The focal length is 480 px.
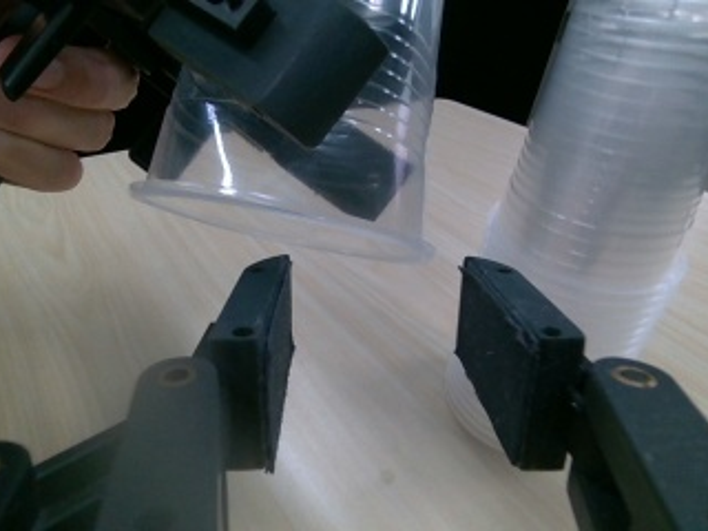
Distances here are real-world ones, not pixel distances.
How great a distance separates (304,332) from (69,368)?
12.0 centimetres

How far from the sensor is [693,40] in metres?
0.130

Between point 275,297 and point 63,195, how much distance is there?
0.371 metres

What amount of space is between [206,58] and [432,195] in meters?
0.352

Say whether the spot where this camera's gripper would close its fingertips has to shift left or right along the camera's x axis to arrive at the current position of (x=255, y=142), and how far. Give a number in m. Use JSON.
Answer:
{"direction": "left", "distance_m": 0.025}

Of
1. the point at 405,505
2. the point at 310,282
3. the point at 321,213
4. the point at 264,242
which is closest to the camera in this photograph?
the point at 321,213

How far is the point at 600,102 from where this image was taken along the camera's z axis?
0.474ft

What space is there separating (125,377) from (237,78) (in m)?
0.196

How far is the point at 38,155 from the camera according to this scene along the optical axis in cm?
14.8

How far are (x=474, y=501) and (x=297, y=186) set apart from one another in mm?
157

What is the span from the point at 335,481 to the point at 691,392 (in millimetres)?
190

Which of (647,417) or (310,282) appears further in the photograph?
(310,282)

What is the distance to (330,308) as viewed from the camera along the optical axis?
0.286m

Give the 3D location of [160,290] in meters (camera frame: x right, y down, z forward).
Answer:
(-0.118, 0.015, 0.288)

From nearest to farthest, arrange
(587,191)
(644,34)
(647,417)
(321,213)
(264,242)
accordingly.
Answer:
(647,417) → (321,213) → (644,34) → (587,191) → (264,242)

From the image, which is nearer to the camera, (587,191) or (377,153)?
(377,153)

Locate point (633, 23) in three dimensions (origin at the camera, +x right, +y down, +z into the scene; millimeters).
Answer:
(77, -66, 134)

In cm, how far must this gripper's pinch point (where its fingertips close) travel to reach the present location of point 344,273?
20.5

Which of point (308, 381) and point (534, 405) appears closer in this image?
point (534, 405)

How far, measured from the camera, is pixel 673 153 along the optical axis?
0.144 metres

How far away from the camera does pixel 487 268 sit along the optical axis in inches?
4.07

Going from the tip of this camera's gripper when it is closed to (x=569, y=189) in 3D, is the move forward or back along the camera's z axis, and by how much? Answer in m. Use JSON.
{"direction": "forward", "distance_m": 0.044}

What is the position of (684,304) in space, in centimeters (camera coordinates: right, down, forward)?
(21.2, 2.5, 31.5)

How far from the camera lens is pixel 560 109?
0.512 ft

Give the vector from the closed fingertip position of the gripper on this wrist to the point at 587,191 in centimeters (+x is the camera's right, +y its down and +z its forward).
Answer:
(6.9, -3.0, 4.1)

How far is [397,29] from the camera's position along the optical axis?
10.4cm

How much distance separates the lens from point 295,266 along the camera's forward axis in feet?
1.045
